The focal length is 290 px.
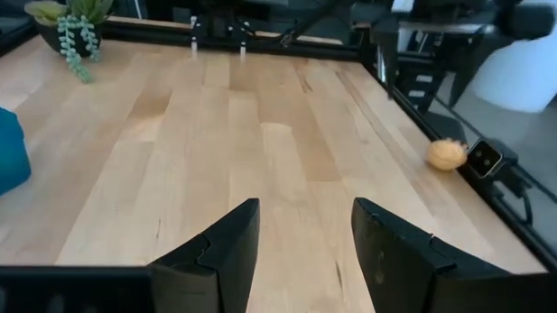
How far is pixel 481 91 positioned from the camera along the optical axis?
9.691 ft

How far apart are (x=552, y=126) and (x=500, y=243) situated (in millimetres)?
3284

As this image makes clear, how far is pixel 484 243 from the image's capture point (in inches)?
12.31

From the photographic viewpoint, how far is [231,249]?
0.066m

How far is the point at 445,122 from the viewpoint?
2.398 metres

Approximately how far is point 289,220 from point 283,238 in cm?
2.5

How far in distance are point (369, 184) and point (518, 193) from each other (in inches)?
7.21

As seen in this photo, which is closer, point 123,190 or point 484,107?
point 123,190

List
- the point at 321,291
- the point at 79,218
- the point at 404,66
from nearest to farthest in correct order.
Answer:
the point at 321,291 < the point at 79,218 < the point at 404,66

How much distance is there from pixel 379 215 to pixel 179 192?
0.262 meters

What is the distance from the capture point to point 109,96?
0.443 metres

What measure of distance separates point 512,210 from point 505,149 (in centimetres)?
7.8

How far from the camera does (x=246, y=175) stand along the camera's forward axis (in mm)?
347

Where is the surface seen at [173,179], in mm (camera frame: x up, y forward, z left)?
(-25, 326, 117)

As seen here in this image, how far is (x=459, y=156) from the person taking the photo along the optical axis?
1.276 feet

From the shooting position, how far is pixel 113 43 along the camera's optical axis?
1.984 feet

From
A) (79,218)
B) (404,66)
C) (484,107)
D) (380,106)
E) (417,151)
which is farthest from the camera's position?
(484,107)

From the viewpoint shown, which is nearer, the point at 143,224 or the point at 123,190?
the point at 143,224

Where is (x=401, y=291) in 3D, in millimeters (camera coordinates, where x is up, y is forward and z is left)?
(-33, 70, -30)

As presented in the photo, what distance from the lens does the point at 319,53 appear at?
70.3 cm

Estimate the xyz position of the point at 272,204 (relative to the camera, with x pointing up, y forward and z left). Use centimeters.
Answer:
(-5.2, 31.7, 0.7)

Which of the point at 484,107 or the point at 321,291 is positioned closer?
the point at 321,291

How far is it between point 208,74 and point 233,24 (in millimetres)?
173
